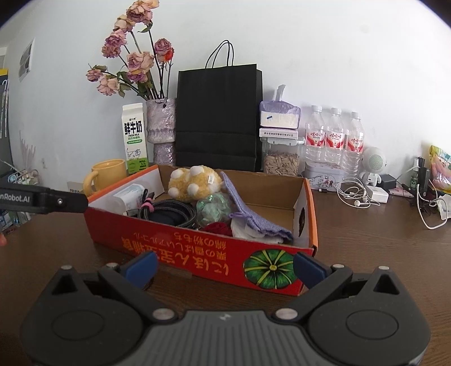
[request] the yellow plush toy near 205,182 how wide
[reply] 5.1 centimetres
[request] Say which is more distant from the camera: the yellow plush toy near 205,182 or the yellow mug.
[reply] The yellow mug, by depth.
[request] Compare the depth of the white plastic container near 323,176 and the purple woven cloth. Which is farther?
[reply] My answer is the white plastic container.
